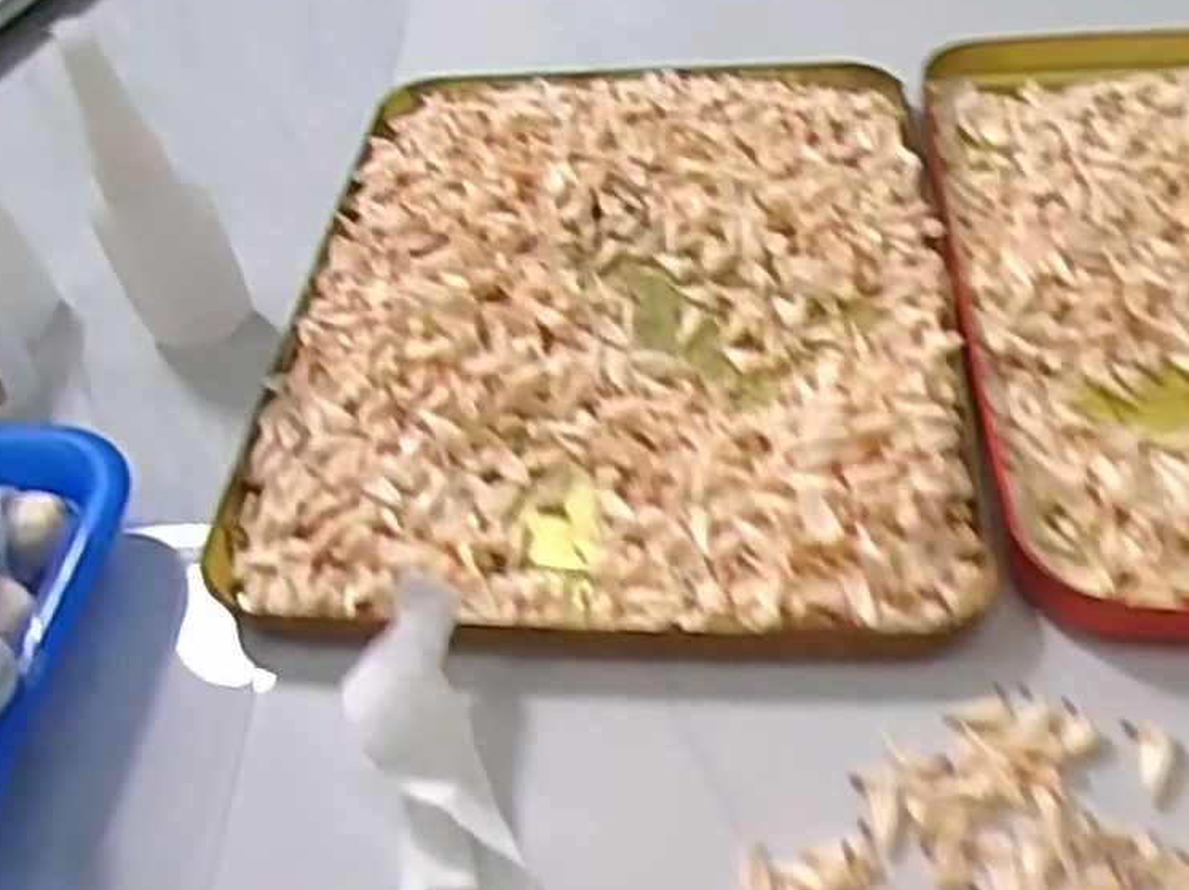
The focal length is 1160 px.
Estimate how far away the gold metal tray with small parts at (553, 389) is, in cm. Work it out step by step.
Opposite edges: (203, 553), (994, 553)
Actual size ≈ 24.9 cm
Size in the image = 994 - 203 = 791 px
Depth = focal length · actual size / size in the image = 1160 · 24.9 / 791 = 36.5 cm
